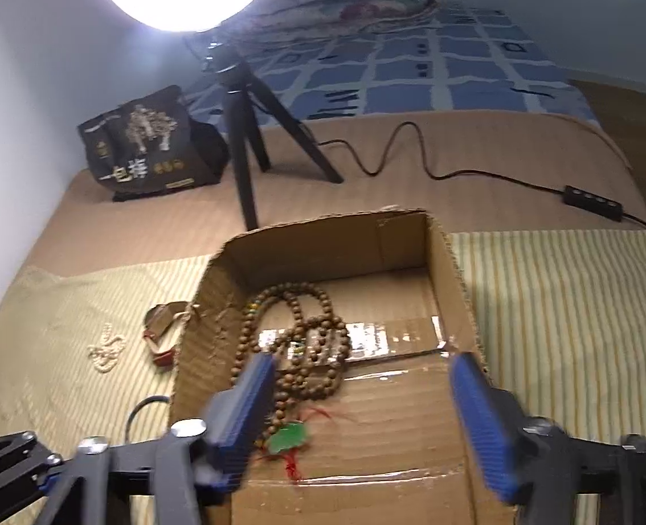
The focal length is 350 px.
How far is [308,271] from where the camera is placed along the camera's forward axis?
0.902 feet

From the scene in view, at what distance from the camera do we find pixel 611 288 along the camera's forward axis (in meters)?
0.205

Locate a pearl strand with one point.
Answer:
(107, 348)

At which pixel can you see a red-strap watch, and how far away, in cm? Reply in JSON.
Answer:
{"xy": [162, 331], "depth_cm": 29.5}

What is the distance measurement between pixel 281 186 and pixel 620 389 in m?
0.387

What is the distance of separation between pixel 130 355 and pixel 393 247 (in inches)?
10.24

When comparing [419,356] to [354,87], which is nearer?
[419,356]

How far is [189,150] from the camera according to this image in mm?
398

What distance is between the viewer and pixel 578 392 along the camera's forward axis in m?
0.172

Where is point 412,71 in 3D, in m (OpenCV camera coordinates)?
(0.162, -0.369, 0.587)

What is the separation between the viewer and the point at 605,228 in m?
0.248

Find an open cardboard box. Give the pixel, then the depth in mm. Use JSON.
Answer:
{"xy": [446, 282], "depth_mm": 213}

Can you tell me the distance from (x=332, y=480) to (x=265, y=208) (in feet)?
0.936

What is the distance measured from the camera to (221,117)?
62.9cm

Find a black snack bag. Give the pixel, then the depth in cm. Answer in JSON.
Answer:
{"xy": [150, 146], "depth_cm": 41.5}

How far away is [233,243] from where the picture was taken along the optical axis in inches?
10.09

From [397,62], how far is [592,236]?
573 mm

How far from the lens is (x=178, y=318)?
0.307 metres

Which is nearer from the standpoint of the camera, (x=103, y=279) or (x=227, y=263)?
(x=227, y=263)

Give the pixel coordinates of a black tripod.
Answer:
[252,140]

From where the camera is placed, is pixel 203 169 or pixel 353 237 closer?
pixel 353 237

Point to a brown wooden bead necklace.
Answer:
(309, 339)

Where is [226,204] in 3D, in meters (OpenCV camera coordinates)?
(-0.117, -0.069, 0.408)
